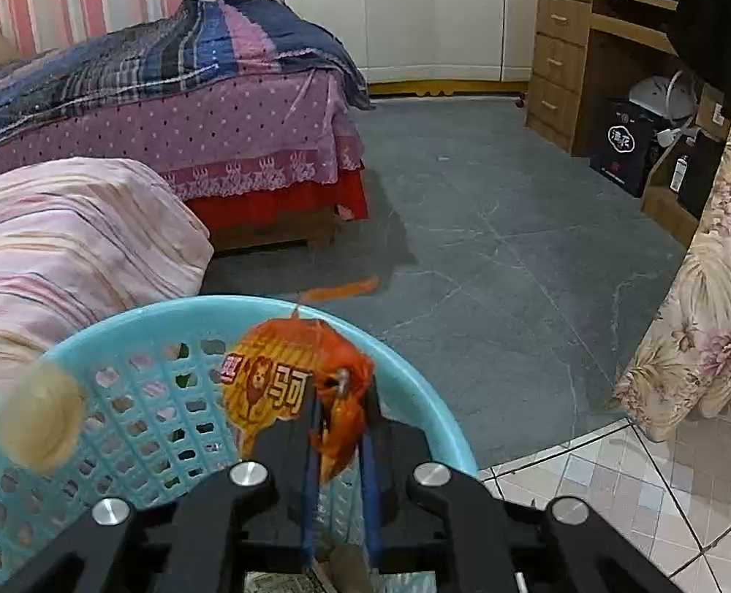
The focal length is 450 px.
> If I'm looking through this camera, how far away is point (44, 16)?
around 1.87 meters
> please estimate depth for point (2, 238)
around 0.31 meters
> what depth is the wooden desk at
around 1.37 meters
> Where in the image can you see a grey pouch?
There isn't a grey pouch in this view.
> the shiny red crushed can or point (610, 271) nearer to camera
I'd need a view that shows the shiny red crushed can, and this one doesn't.
